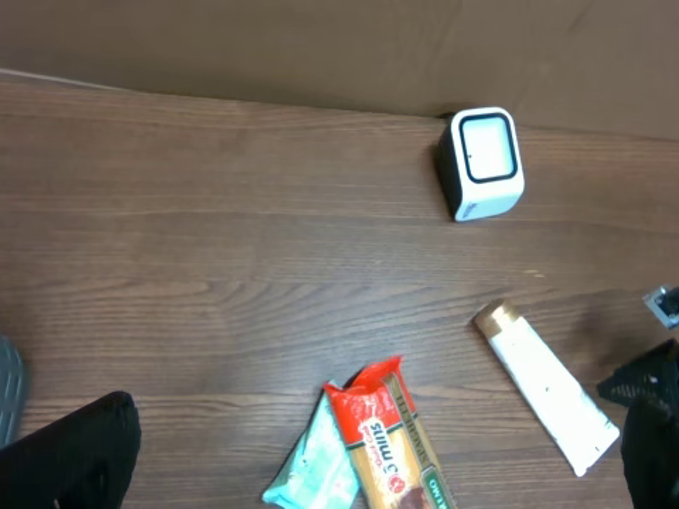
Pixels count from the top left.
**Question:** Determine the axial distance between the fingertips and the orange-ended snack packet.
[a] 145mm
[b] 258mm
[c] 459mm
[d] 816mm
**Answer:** b

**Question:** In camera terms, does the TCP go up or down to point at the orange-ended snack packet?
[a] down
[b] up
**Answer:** a

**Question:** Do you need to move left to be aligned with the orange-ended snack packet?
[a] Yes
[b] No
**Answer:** b

